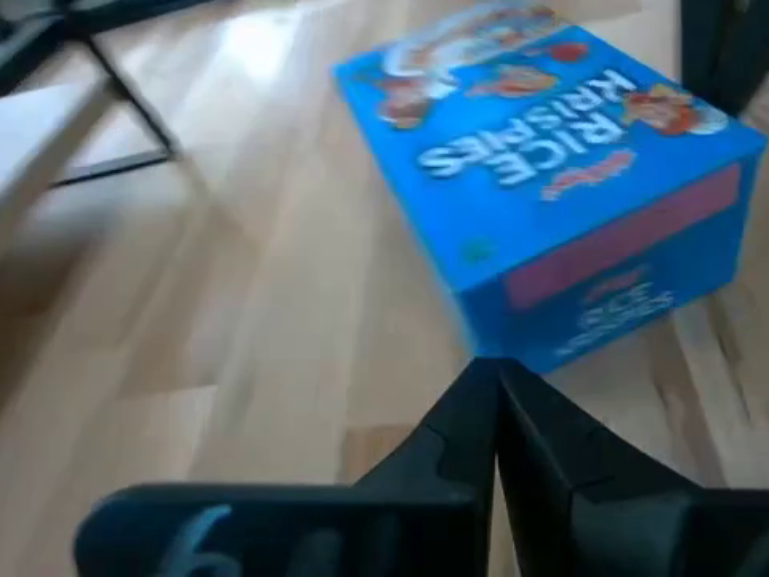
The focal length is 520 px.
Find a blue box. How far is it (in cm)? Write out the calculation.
Pixel: (553, 169)
Endpoints: (415, 232), (691, 94)
Apparent size = sqrt((691 - 415)^2 + (232 - 94)^2) = 309 px
True size: about 7.3 cm
Depth = focal length * true size / apparent size = 520 * 7.3 / 309 = 12.3 cm
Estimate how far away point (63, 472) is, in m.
0.15
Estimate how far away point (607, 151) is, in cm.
11.5
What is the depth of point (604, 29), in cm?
23.8
